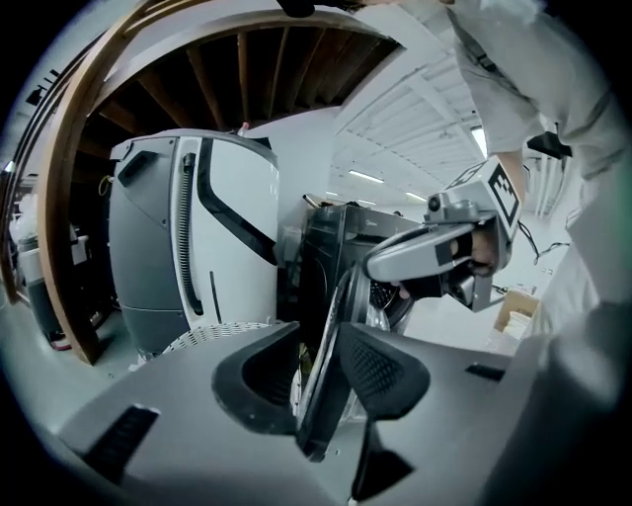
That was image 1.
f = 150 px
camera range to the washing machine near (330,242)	23 inches
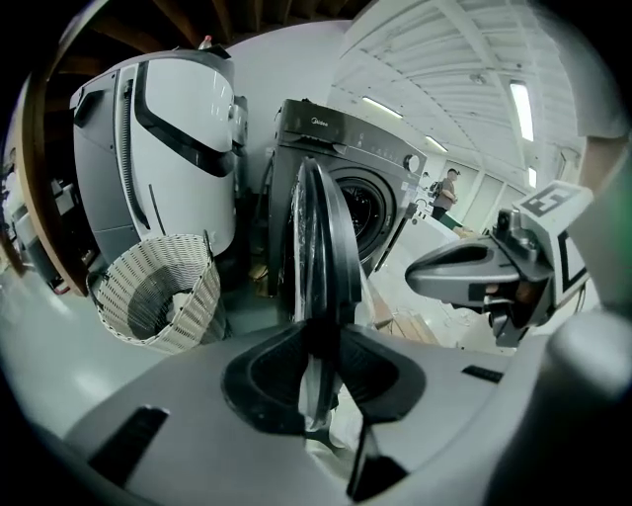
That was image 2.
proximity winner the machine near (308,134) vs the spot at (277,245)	the machine near (308,134)
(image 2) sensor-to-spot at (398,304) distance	55 inches
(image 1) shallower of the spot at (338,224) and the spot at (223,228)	the spot at (223,228)
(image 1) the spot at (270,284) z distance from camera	23 inches
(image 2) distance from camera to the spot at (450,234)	75 inches
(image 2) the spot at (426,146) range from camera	146 inches
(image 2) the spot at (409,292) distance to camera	62 inches
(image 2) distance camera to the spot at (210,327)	14 inches
